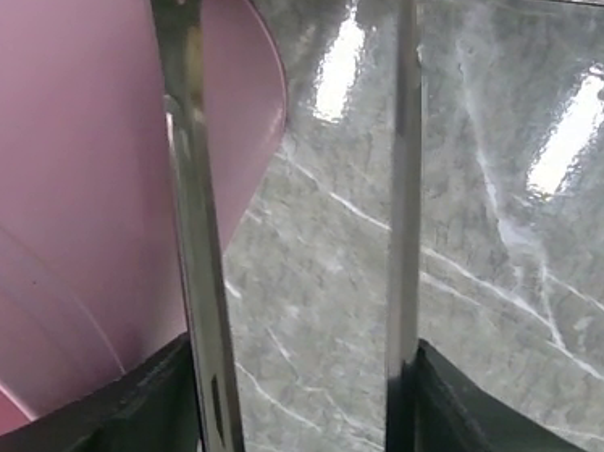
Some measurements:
The spot at pixel (x=380, y=125) and the spot at pixel (x=138, y=238): which of them is farther from the lens?
I think the spot at pixel (x=380, y=125).
Give me the direct distance from the spot at pixel (x=486, y=118) to the spot at pixel (x=58, y=87). [millimetres]
Just about 142 mm.
Check whether the distance from the camera to the spot at pixel (x=270, y=302) exceeds 100 mm.
Yes
